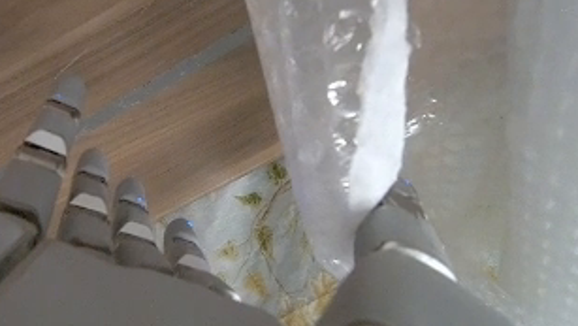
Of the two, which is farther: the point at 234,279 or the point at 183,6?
the point at 234,279

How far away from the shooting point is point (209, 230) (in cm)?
56.4

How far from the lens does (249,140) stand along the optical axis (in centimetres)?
49.7

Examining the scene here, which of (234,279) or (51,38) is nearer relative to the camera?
(51,38)

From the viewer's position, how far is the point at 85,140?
347 millimetres

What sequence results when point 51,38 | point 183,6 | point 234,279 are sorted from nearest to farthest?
point 51,38 < point 183,6 < point 234,279

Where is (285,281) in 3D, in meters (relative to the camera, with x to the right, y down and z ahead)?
(-0.009, 0.137, 0.530)

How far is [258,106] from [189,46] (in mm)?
136

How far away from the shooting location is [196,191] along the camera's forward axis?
546 mm

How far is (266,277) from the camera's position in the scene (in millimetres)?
536

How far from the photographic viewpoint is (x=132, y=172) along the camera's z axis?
429 millimetres

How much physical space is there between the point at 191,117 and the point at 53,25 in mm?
171

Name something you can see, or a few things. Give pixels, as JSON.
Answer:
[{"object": "sheet", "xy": [356, 65]}]

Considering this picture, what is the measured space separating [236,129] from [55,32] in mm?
236

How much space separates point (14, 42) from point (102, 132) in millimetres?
124

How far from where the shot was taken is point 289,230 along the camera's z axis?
54.8 cm

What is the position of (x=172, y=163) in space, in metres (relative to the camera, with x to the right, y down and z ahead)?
(-0.132, 0.000, 0.451)

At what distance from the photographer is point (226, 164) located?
521mm
